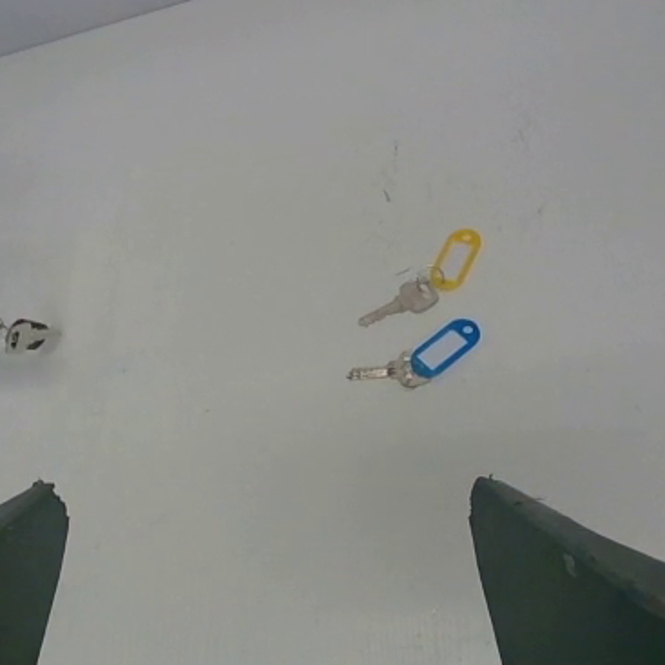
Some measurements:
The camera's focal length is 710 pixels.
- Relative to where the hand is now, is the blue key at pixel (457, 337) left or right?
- Right, no doubt.
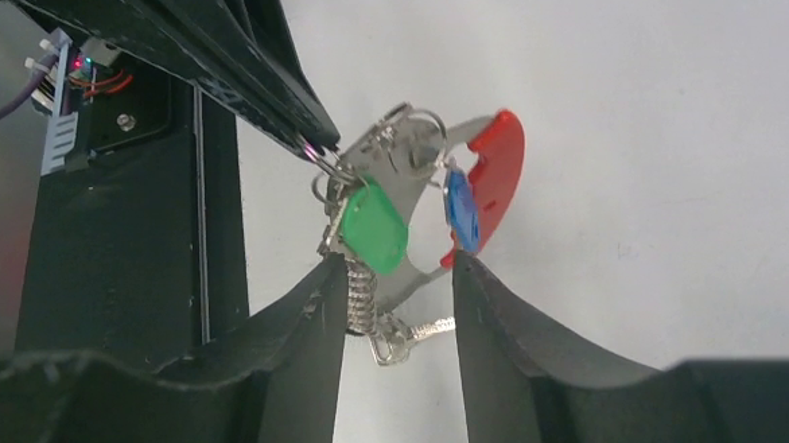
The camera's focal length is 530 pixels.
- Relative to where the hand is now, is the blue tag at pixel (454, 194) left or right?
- Right, no doubt.
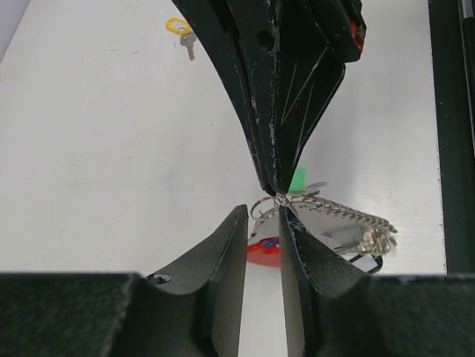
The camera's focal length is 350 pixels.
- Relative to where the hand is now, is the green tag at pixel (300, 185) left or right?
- Right, no doubt.
